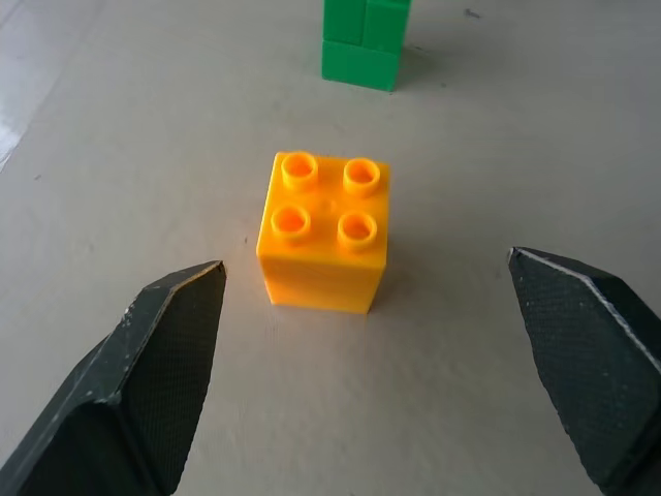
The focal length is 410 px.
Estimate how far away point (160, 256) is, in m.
0.135
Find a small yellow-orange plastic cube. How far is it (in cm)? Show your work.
Pixel: (322, 243)
Endpoints: (262, 225), (386, 238)
Size in the image = √((386 - 262)² + (238 - 225)²) = 125 px
Actual size ≈ 3.0 cm
Depth = focal length × actual size / size in the image = 410 × 3.0 / 125 = 9.8 cm
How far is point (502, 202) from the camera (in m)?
0.143
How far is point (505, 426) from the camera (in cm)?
10.8
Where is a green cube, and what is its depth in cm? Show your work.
Pixel: (352, 64)
Endpoints: (322, 58), (396, 73)
Size in the image = √((396 - 322)² + (73 - 58)²) = 76 px
Actual size ≈ 3.0 cm
Depth = focal length × actual size / size in the image = 410 × 3.0 / 76 = 16.2 cm
